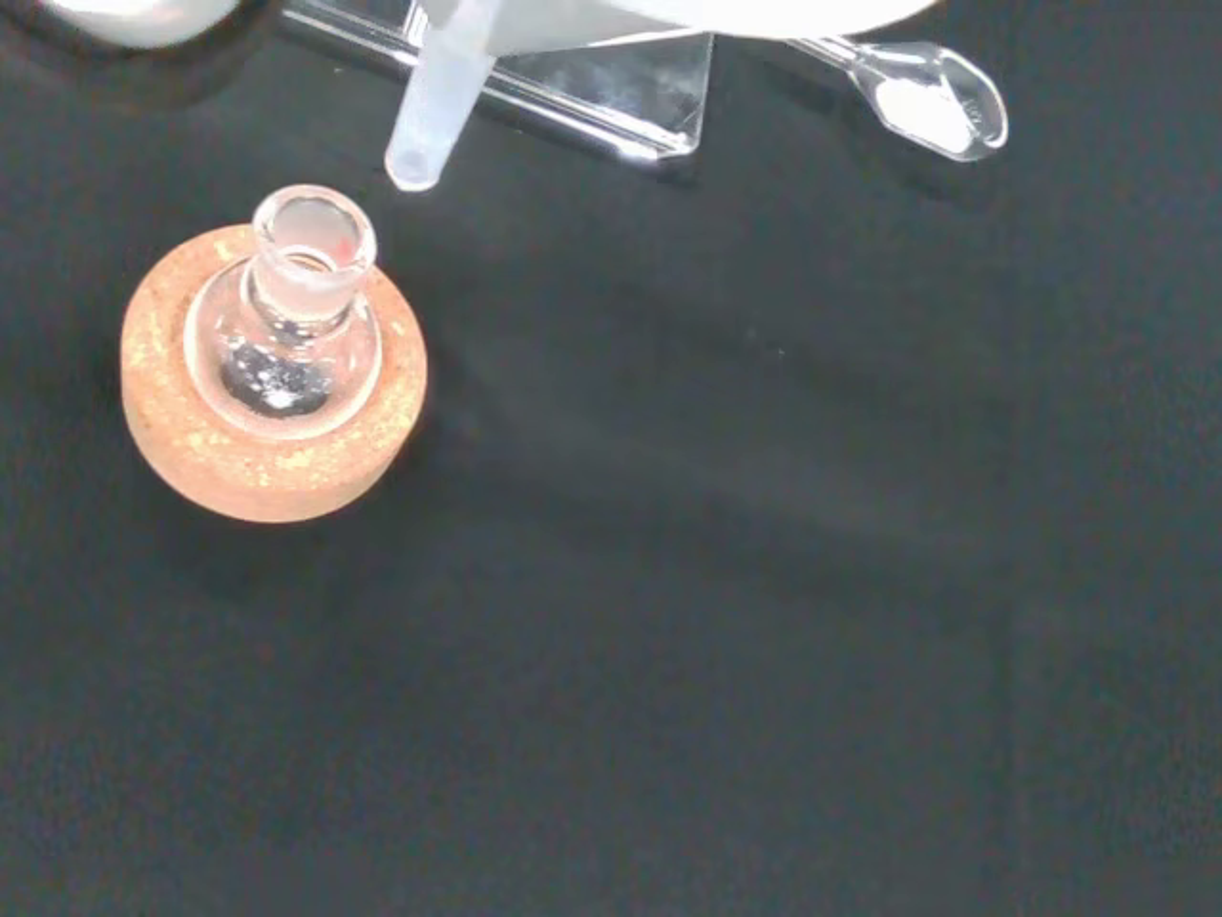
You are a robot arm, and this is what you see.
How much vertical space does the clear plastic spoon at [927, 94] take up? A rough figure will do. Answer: 2 cm
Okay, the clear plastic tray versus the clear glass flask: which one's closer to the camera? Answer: the clear glass flask
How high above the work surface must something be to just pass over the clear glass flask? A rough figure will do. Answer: 9 cm
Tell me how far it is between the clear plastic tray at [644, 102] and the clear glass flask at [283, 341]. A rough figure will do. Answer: 19 cm
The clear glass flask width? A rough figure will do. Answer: 5 cm
